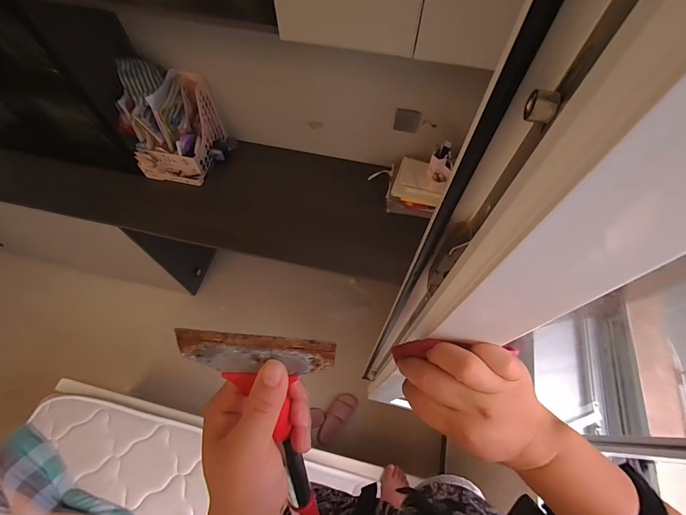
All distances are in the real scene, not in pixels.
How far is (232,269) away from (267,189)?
0.534 meters

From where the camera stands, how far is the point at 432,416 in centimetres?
24.4

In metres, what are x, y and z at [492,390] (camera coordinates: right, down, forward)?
(0.105, 0.094, 0.229)

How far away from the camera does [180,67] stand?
1182 millimetres

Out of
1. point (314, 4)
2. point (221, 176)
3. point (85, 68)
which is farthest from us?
point (221, 176)

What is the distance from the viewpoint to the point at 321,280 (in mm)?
1892

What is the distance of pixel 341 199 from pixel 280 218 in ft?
1.132

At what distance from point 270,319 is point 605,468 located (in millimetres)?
1855

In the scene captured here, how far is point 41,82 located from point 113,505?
151.0 centimetres

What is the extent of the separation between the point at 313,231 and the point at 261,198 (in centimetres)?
33.2

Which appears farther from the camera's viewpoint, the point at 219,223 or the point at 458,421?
the point at 219,223

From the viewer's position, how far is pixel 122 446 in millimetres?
1165

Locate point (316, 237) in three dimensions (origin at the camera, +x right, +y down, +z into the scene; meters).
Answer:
(-0.151, -0.112, 1.825)

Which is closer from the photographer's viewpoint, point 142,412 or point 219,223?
point 142,412

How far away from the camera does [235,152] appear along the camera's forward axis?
1.533 metres

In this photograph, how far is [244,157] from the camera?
1554mm

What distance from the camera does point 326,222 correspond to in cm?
180.3

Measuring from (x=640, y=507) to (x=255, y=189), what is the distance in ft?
5.455

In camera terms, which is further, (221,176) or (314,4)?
(221,176)

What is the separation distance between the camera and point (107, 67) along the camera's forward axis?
104.5cm

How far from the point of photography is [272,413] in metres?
0.196

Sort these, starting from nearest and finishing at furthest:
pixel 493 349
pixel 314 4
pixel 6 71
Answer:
pixel 493 349
pixel 314 4
pixel 6 71

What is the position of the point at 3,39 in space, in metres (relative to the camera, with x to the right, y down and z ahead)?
(-1.104, -0.709, 1.054)
